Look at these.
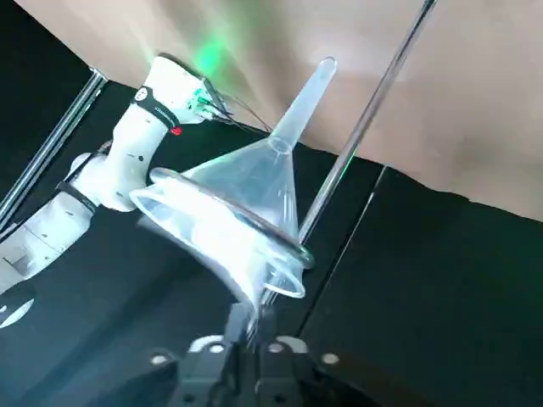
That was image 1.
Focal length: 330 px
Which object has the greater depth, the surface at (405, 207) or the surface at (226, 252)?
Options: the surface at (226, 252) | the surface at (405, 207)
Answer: the surface at (405, 207)
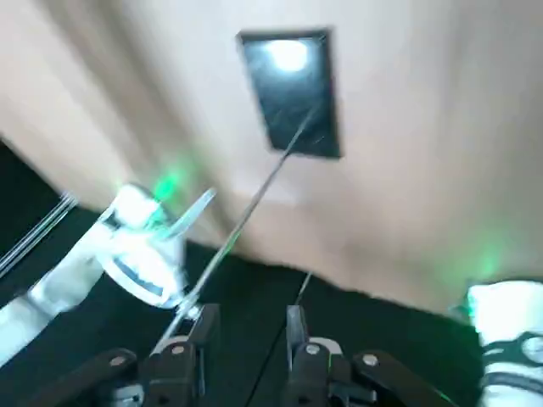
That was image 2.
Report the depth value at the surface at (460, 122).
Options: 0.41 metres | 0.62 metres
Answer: 0.41 metres
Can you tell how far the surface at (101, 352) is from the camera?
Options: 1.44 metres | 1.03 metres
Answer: 1.03 metres
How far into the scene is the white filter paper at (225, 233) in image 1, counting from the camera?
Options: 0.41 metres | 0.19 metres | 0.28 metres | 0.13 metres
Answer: 0.13 metres
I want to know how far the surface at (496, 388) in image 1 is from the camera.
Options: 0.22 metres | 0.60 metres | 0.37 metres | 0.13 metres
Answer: 0.60 metres
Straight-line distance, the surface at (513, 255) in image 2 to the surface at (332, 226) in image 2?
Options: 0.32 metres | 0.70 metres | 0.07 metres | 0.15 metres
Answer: 0.32 metres
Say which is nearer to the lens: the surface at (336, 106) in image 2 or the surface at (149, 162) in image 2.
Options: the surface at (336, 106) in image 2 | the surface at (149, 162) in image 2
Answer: the surface at (336, 106) in image 2
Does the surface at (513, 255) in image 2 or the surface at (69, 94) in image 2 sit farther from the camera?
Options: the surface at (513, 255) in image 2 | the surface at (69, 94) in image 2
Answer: the surface at (69, 94) in image 2
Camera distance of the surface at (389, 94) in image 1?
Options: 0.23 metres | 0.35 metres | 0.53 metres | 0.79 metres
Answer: 0.53 metres
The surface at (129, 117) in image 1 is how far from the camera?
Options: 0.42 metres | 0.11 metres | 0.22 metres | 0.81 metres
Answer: 0.81 metres
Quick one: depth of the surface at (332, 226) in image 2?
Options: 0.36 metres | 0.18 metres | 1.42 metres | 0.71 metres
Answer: 0.71 metres
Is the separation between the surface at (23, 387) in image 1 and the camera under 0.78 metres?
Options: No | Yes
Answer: No
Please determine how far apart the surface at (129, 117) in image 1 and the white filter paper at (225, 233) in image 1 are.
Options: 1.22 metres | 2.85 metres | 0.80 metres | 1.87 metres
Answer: 0.80 metres
